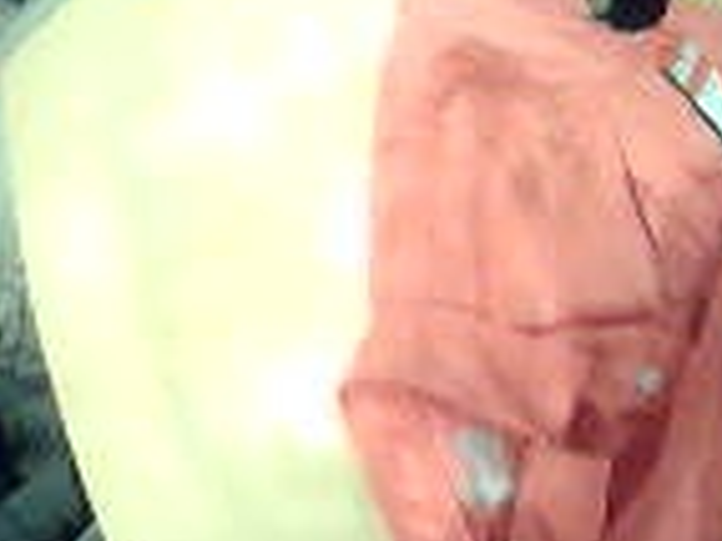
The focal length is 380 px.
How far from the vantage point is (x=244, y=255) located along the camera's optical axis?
8.30 inches

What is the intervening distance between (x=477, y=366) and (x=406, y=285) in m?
0.051

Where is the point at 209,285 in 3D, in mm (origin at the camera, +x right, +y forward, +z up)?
(-88, 213, -7)

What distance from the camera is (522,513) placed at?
149 millimetres

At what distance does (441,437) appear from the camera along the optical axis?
183 millimetres

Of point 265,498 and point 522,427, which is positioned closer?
point 522,427

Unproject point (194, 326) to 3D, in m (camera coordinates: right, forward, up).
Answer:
(-0.100, 0.212, -0.031)

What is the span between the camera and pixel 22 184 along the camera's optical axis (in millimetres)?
240

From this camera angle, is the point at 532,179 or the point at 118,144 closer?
the point at 532,179

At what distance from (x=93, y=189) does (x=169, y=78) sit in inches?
3.73

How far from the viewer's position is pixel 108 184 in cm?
22.6

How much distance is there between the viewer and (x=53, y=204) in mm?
233

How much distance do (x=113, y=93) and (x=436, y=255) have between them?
0.805 ft

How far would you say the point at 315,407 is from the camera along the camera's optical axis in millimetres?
201

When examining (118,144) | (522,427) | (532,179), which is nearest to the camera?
(522,427)

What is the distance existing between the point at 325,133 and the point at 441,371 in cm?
13.7

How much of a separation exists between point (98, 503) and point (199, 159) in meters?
0.281

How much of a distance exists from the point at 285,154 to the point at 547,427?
0.190 m

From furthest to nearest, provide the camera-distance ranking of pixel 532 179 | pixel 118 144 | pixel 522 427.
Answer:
1. pixel 118 144
2. pixel 532 179
3. pixel 522 427

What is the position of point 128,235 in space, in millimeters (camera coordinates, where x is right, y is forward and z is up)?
(-150, 222, 30)

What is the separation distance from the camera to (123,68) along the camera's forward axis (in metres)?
0.231

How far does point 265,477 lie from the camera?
7.93 inches

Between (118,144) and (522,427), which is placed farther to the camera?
(118,144)
